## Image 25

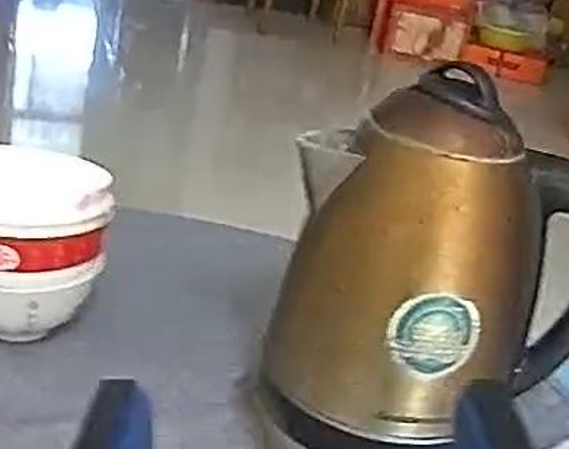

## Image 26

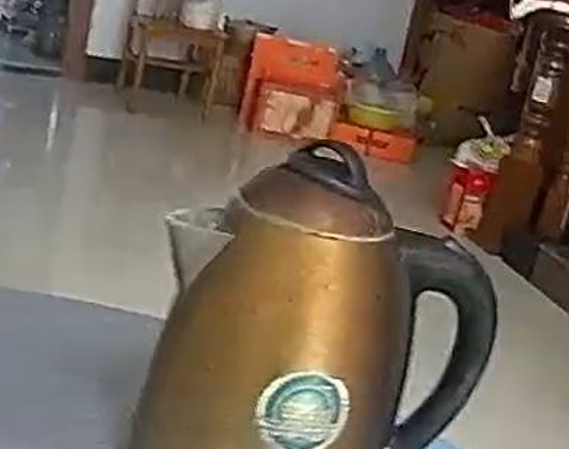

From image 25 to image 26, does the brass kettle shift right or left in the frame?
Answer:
left
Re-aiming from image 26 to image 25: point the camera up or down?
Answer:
down
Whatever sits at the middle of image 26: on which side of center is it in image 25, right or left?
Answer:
right
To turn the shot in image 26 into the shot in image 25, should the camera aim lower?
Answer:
yes
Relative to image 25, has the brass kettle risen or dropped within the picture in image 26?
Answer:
dropped
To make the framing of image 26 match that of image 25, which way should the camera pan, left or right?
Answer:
left
